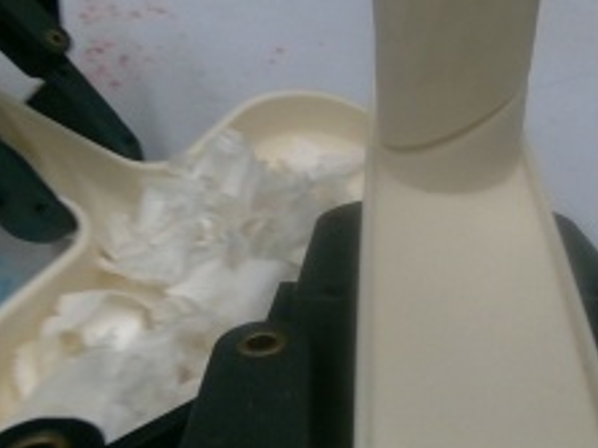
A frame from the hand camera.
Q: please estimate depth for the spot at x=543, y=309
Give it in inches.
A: 3 in.
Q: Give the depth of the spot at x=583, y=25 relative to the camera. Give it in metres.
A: 0.34 m.
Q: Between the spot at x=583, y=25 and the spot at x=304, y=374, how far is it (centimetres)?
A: 35 cm.
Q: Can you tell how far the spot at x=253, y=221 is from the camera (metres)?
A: 0.18 m.
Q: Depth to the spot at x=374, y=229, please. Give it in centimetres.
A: 9 cm.
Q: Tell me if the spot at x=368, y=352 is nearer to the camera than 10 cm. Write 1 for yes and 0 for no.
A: 1
